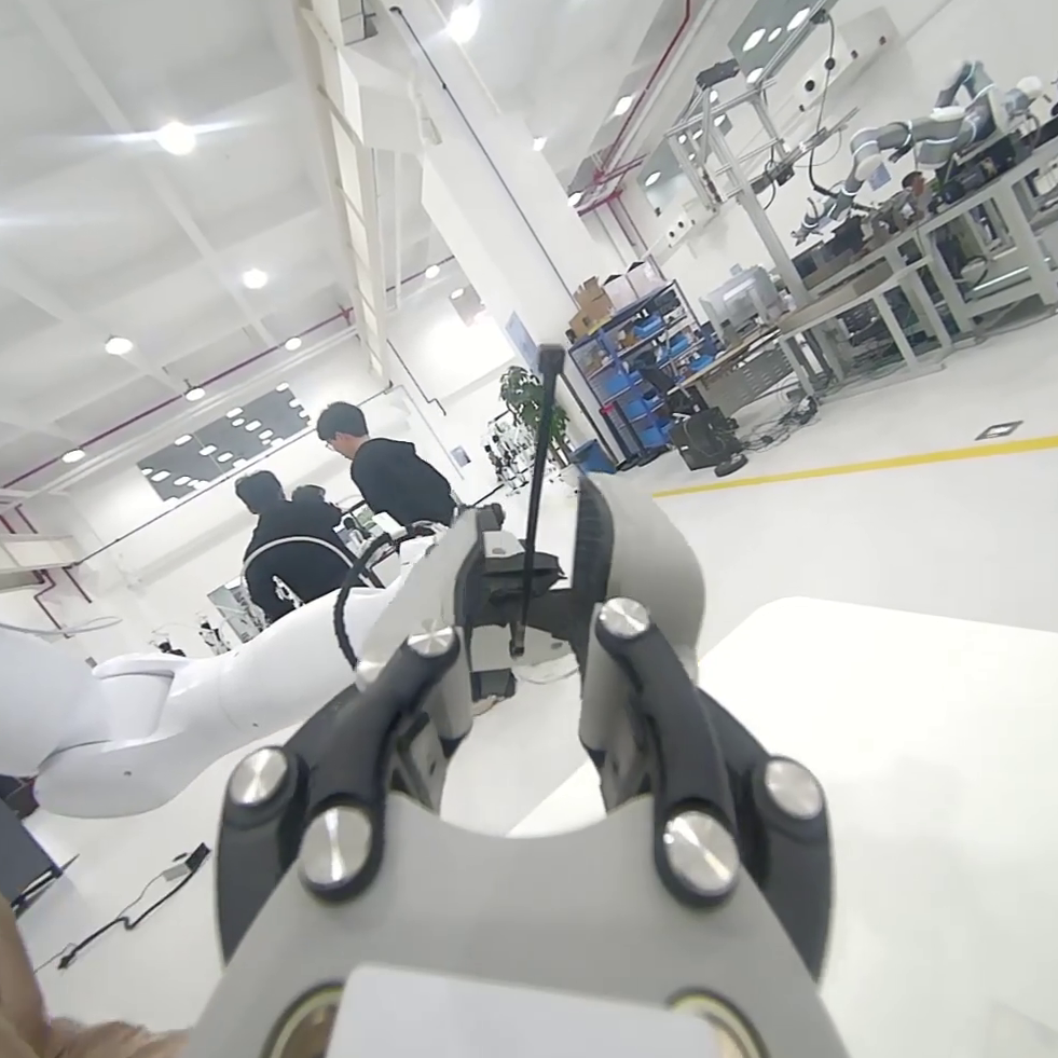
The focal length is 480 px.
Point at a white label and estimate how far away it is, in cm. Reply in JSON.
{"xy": [417, 1042], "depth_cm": 4.6}
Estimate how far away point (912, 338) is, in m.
3.370
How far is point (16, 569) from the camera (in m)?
5.681
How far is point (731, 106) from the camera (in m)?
3.447
